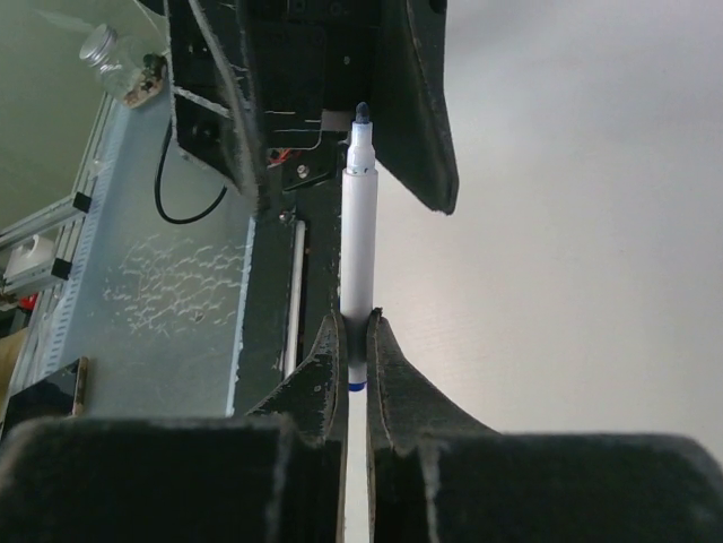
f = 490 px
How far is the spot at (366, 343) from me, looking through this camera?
The camera sees the spot at (366, 343) at a depth of 117 mm.

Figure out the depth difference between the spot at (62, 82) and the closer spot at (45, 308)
From the viewpoint, the spot at (62, 82) is farther than the spot at (45, 308) by approximately 826 mm.

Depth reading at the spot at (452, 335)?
The range from the camera to the spot at (452, 335) is 384 mm.

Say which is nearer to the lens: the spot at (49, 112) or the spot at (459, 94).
Comparing the spot at (49, 112) and the spot at (459, 94), the smaller distance from the camera belongs to the spot at (459, 94).

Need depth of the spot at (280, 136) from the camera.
The spot at (280, 136) has a depth from the camera of 209 mm.

